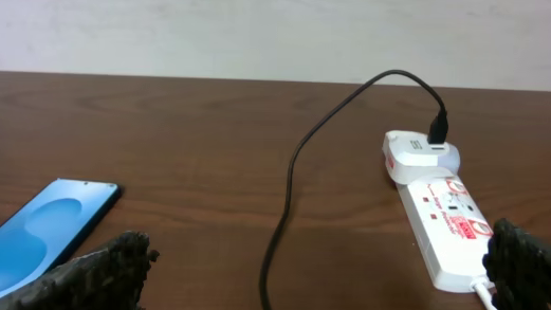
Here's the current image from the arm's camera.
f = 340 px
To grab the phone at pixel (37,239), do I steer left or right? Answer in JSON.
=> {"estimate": "left"}
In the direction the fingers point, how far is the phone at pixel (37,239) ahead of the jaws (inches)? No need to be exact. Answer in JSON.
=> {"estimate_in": 6}
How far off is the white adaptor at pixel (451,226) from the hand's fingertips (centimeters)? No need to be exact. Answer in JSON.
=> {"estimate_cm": 24}
